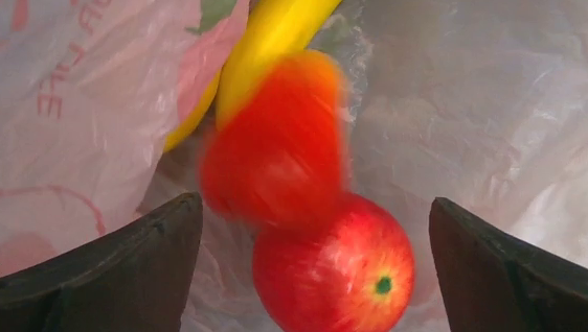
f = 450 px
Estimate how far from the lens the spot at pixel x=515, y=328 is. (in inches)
3.3
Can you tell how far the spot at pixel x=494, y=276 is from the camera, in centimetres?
9.2
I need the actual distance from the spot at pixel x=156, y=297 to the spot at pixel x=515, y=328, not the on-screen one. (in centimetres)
8.1
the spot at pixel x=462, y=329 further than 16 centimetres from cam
no
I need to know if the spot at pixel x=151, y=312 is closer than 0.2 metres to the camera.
yes
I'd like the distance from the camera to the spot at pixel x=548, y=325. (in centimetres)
7.0
